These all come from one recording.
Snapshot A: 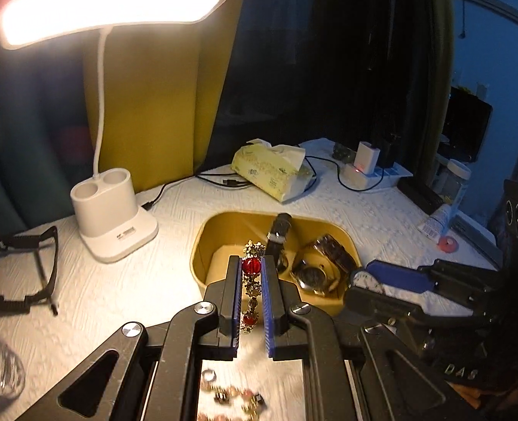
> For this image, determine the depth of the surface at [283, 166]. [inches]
Maybe 14.9 inches.
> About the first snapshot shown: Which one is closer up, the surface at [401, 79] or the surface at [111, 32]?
The surface at [111, 32] is closest.
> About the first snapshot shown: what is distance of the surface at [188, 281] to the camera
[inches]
The surface at [188, 281] sits about 9.7 inches away.
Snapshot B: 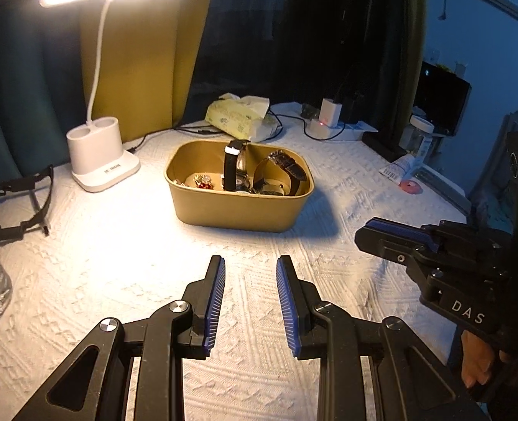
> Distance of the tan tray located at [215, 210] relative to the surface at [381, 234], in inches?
6.3 inches
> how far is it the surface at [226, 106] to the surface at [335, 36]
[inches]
Somewhere around 32.4 inches.
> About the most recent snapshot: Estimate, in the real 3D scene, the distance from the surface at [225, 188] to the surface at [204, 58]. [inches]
Straight line: 18.3 inches.
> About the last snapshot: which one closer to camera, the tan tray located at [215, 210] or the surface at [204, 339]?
It's the surface at [204, 339].
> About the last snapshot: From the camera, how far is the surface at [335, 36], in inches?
I'd say 32.3 inches.
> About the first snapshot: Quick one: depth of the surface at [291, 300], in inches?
Depth: 3.5 inches.
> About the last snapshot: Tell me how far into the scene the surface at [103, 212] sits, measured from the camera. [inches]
Depth: 9.7 inches.
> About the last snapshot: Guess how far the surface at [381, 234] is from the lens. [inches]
Depth: 5.6 inches.
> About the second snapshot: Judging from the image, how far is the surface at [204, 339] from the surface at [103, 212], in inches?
~9.9 inches
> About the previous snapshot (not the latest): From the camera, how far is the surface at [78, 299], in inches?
Maybe 7.5 inches.
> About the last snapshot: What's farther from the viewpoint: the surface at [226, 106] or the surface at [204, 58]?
The surface at [204, 58] is the more distant one.
